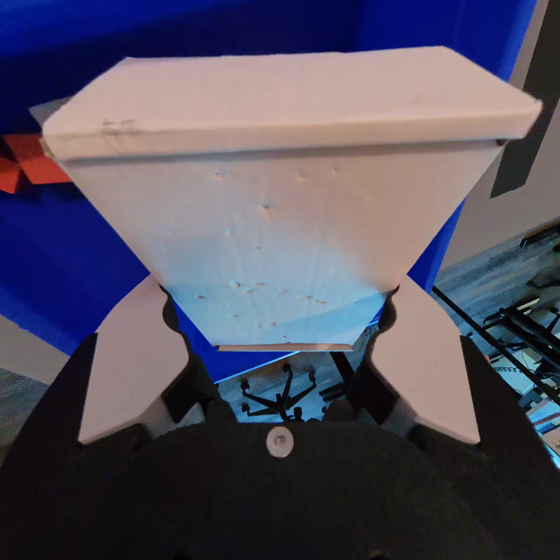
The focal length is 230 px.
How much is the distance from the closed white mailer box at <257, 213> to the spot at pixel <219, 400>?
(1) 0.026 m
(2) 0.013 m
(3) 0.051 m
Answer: (3) 0.051 m
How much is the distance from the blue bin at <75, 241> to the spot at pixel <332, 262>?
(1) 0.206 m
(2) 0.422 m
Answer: (1) 0.206 m
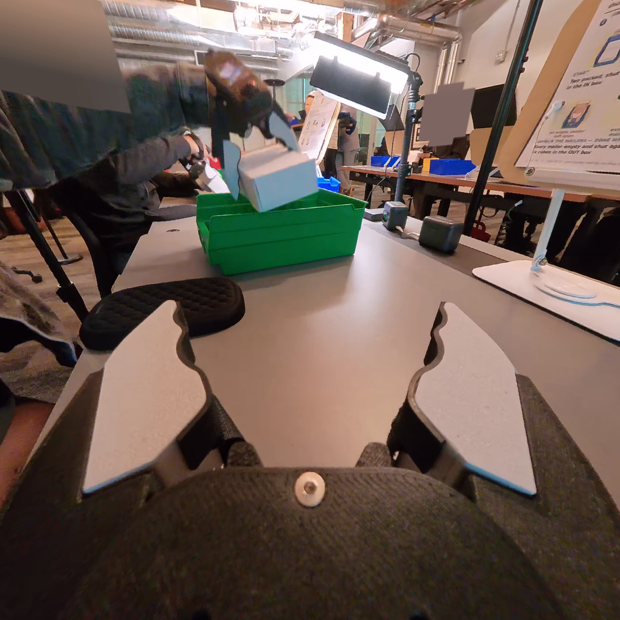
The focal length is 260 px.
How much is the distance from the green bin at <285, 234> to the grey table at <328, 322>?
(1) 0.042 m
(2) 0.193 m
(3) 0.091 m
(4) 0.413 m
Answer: (2) 0.193 m
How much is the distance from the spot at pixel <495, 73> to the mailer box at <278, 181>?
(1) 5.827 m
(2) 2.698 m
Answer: (1) 5.827 m
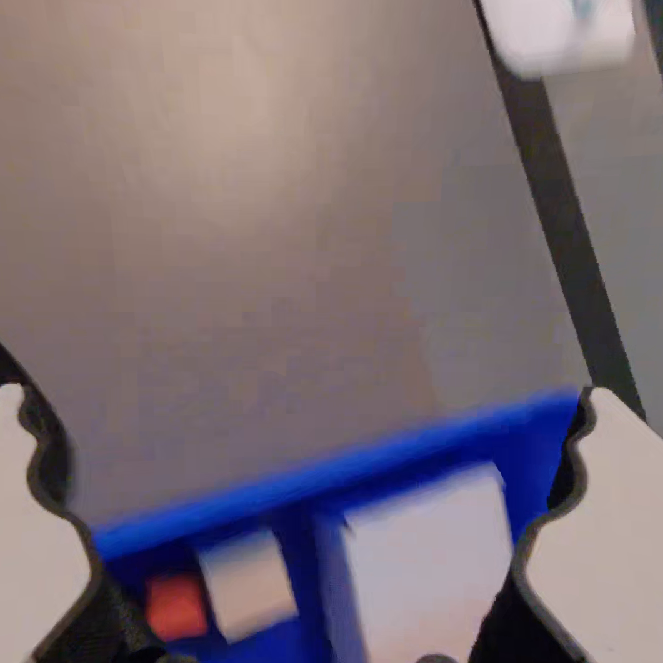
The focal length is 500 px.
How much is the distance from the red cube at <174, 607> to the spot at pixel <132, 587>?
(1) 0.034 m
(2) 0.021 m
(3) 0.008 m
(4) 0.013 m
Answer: (1) 0.034 m
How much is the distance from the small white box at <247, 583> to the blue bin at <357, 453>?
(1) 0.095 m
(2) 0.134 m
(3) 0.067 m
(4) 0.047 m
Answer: (1) 0.095 m
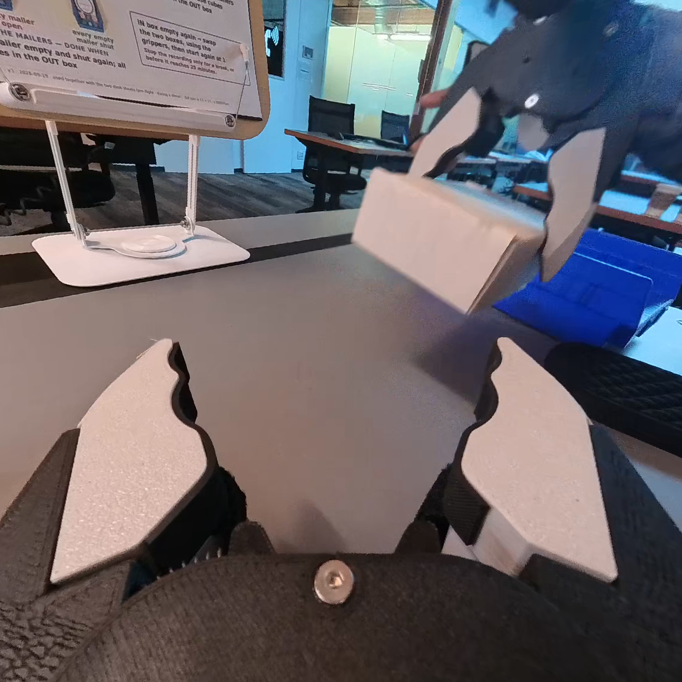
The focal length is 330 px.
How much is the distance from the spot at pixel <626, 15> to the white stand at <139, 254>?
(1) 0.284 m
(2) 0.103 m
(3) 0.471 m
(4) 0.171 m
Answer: (3) 0.471 m
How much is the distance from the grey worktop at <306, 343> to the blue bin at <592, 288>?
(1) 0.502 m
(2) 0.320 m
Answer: (2) 0.320 m
